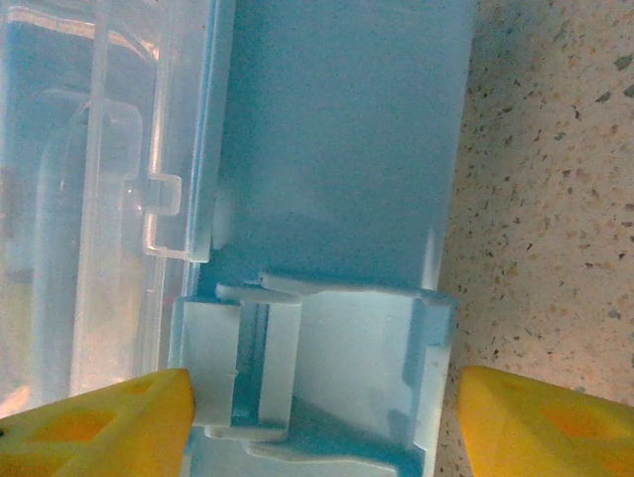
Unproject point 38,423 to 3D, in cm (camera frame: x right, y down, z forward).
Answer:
(-4.7, 3.1, 6.5)

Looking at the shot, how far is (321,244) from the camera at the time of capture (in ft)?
0.305

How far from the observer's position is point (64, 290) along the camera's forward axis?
0.108 m

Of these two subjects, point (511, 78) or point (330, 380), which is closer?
point (330, 380)

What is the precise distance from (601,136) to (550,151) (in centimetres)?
1.5

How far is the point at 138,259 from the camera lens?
0.102 meters

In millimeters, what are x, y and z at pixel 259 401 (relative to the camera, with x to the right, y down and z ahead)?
(-14, 40, 94)

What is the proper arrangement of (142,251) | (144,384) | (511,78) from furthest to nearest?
1. (511,78)
2. (142,251)
3. (144,384)

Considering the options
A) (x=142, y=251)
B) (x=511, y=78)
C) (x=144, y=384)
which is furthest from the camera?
(x=511, y=78)

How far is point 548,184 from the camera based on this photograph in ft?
0.385

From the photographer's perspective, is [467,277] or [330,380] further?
[467,277]

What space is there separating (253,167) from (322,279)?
3.1cm

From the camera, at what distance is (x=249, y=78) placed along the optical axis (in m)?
0.092

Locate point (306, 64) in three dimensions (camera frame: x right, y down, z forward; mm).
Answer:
(-3, -41, 91)

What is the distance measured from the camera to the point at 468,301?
0.145 m

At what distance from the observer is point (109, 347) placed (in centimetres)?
10.6

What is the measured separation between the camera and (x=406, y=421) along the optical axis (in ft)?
0.309

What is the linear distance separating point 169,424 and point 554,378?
103 mm

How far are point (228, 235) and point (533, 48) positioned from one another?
116 mm

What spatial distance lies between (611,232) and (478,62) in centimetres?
8.6

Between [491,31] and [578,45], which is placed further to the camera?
[491,31]

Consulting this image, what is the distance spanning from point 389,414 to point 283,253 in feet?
0.157

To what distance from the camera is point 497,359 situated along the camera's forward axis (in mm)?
129
